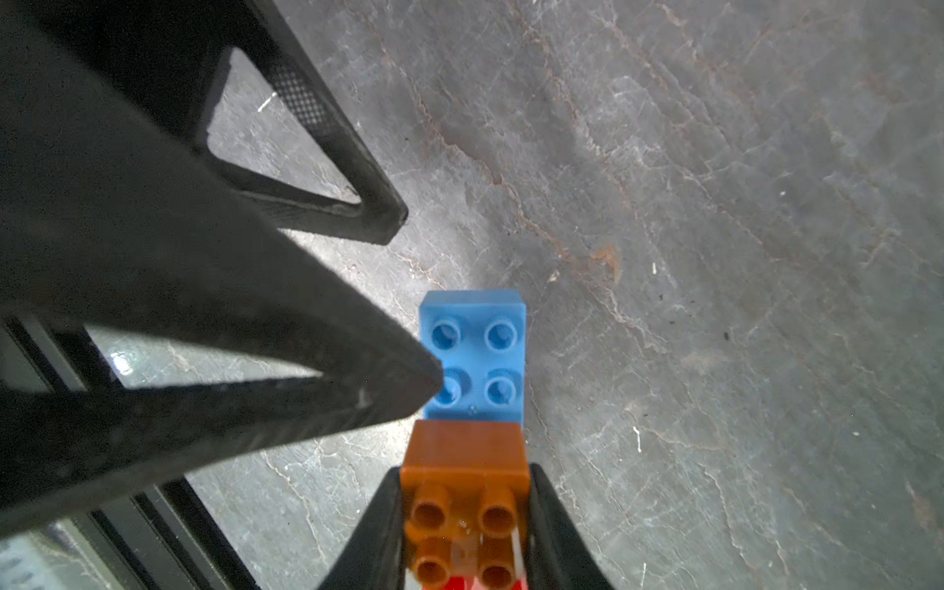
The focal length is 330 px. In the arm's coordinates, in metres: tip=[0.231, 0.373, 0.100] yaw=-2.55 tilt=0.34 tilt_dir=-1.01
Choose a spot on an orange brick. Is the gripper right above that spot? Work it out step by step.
Orange brick: pixel (464, 460)
Spot straight below the gripper: (464, 482)
Offset right in the picture: about 0.000 m
Offset up in the picture: about 0.013 m
Picture right, in the arm's axes = (cos(yaw), sin(yaw)) = (cos(-2.55), sin(-2.55)) = (-0.830, -0.558)
Picture up, in the arm's axes = (-sin(yaw), cos(yaw)) = (0.558, -0.830)
Move = offset right * picture right + offset up * picture up = 0.000 * (-0.830, -0.558) + 0.013 * (0.558, -0.830) = (0.007, -0.011) m
Target = tip + move = (0.231, 0.373) + (0.007, -0.011) = (0.238, 0.362) m
Distance to move = sqrt(0.007^2 + (-0.011)^2) = 0.013 m
Lined up (within 0.02 m)? 0.013 < 0.02, so yes
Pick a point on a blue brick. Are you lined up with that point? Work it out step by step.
Blue brick: pixel (472, 348)
Spot straight below the gripper: (464, 482)
Offset right in the picture: about 0.003 m
Offset up in the picture: about 0.034 m
Picture right, in the arm's axes = (cos(yaw), sin(yaw)) = (cos(-2.55), sin(-2.55)) = (-0.830, -0.558)
Picture up, in the arm's axes = (-sin(yaw), cos(yaw)) = (0.558, -0.830)
Move = offset right * picture right + offset up * picture up = 0.003 * (-0.830, -0.558) + 0.034 * (0.558, -0.830) = (0.016, -0.030) m
Target = tip + move = (0.231, 0.373) + (0.016, -0.030) = (0.247, 0.343) m
Distance to move = sqrt(0.016^2 + (-0.030)^2) = 0.034 m
Lined up (within 0.02 m)? 0.034 >= 0.02, so no
